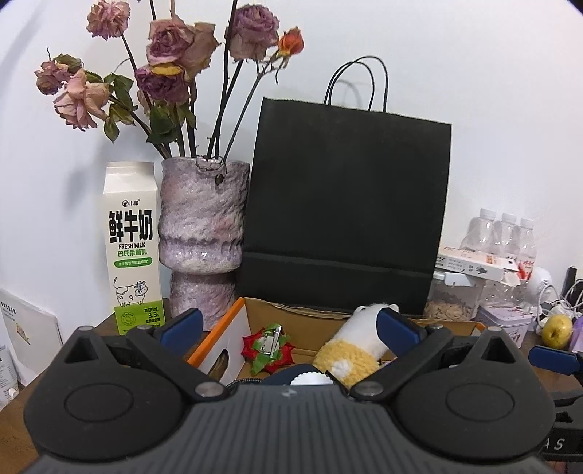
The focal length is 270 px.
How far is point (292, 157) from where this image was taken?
31.9cm

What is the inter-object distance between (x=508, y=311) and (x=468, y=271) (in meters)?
0.150

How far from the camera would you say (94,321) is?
508 millimetres

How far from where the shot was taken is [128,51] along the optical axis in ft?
0.820

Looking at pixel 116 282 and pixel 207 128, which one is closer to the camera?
pixel 116 282

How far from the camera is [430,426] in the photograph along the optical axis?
4.2 cm

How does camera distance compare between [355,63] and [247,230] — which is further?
[355,63]

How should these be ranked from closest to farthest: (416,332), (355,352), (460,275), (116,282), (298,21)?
(416,332) < (355,352) < (116,282) < (460,275) < (298,21)

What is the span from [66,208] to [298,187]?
531mm

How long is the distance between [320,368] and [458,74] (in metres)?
0.544

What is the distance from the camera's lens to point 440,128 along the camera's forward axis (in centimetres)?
28.4

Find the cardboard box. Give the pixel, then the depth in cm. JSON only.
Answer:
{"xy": [292, 321], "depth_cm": 33.2}

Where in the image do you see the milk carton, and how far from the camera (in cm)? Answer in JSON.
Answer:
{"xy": [132, 248], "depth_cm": 30.0}

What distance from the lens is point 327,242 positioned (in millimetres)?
334

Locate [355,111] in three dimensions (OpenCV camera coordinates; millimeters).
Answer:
(82, -166, 306)

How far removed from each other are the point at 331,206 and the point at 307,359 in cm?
19.5

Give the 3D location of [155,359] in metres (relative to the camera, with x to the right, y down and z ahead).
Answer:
(-0.040, 0.035, 0.069)

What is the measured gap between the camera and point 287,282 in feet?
1.125

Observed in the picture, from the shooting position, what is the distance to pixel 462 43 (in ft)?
1.146
